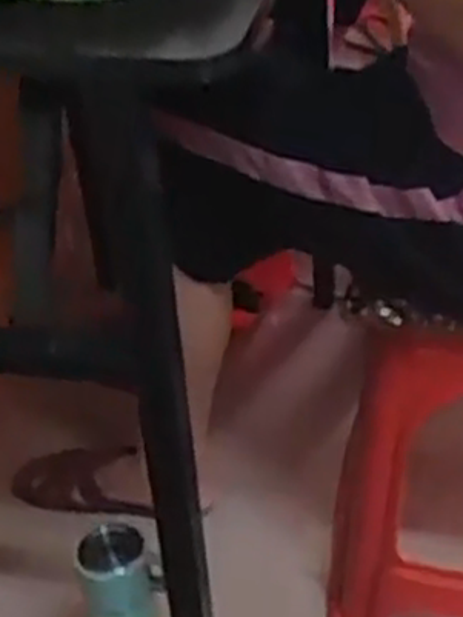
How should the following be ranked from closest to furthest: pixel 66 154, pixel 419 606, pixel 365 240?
1. pixel 66 154
2. pixel 365 240
3. pixel 419 606

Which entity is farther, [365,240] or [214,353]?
[214,353]

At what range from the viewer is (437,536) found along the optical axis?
127.6cm

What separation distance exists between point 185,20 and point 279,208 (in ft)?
0.838

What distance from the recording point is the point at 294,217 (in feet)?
2.957

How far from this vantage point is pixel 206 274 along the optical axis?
104.2cm

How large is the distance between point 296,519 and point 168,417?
53.3cm

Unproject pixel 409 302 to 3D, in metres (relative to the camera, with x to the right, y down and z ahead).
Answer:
(0.152, -0.005, 0.899)

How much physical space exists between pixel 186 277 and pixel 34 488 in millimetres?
412

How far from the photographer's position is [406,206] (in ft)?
2.643

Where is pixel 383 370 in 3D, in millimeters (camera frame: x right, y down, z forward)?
(134, 54, 927)

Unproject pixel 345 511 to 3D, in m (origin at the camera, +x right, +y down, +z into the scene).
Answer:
(0.120, 0.213, 1.105)

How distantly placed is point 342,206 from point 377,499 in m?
0.326

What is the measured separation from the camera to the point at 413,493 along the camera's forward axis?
49.30 inches

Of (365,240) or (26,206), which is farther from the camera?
(365,240)

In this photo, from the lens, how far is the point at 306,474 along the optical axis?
54.08 inches

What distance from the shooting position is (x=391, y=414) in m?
0.965

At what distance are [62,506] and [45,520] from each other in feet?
0.161

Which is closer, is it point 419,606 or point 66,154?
point 66,154

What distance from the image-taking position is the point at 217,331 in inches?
43.66

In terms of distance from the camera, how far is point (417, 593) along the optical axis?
41.39 inches

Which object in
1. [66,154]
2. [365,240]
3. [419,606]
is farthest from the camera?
[419,606]

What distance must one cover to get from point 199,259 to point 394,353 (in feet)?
0.716
